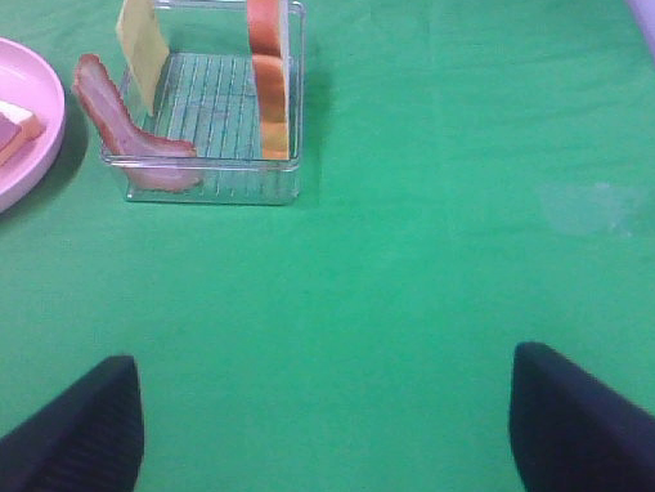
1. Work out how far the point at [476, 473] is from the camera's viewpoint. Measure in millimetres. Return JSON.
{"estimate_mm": 352}
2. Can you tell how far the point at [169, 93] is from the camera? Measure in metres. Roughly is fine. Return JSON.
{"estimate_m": 0.52}
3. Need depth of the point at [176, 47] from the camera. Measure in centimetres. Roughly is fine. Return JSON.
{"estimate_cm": 56}
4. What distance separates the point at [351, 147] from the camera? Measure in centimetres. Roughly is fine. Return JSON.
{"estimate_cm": 50}
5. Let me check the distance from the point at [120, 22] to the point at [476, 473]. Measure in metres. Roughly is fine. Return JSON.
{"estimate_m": 0.37}
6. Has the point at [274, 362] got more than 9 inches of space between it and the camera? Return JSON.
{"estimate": true}
